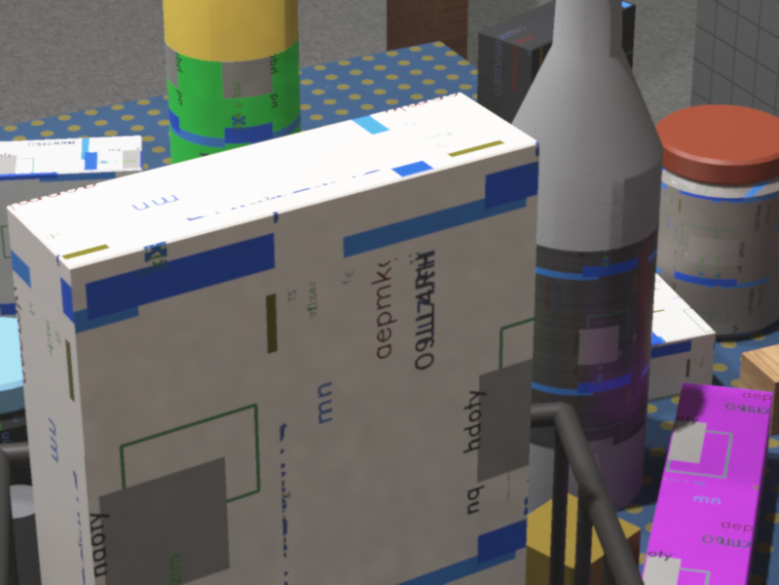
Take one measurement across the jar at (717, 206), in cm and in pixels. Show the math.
Physical span ≈ 13.3 cm
Edge pixels: (717, 104), (717, 337)
Span in the image = 337 - 104 = 233 px
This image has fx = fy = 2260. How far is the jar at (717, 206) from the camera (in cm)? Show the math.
Distance from the camera = focal length × physical span / span in the image = 2260 × 13.3 / 233 = 129.0 cm
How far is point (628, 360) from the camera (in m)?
1.09
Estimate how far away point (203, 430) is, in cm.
80.2
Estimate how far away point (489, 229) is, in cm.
83.4
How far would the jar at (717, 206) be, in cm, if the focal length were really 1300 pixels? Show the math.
Distance from the camera = focal length × physical span / span in the image = 1300 × 13.3 / 233 = 74.2 cm
